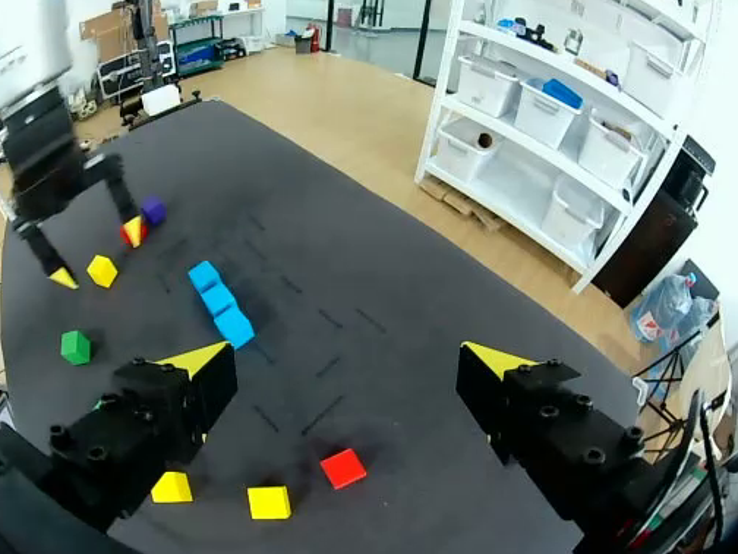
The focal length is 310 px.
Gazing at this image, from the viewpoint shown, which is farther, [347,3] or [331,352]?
[347,3]

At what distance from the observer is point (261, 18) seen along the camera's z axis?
2.995 meters

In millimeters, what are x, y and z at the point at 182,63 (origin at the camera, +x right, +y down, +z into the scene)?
(-2330, -2572, 2632)

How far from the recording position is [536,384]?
71 millimetres

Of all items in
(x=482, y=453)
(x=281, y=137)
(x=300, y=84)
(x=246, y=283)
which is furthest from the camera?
(x=300, y=84)

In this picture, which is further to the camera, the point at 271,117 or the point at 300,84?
the point at 300,84

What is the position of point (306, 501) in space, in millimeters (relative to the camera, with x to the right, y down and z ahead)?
(-55, 214, 230)

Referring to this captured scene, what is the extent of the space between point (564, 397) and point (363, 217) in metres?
0.420

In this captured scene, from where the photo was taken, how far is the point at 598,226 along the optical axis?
3.769 ft

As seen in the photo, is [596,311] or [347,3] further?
[347,3]

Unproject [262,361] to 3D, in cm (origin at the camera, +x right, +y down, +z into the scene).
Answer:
(-11.2, 9.3, 31.1)

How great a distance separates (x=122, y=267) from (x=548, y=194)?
192.2cm

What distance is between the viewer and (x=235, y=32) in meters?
2.984

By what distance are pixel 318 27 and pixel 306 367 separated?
446.8 cm

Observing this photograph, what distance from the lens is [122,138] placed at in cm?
53.9

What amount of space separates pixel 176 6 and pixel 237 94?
6.528ft

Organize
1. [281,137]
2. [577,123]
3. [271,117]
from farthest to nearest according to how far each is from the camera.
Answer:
[271,117], [577,123], [281,137]

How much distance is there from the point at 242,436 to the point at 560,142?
1.452m

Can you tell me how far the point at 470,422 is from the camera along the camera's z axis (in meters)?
0.296

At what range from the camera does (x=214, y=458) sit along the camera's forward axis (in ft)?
0.784

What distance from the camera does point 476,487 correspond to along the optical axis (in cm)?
25.1

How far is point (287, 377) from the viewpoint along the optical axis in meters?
0.306

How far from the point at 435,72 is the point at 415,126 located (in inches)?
47.30
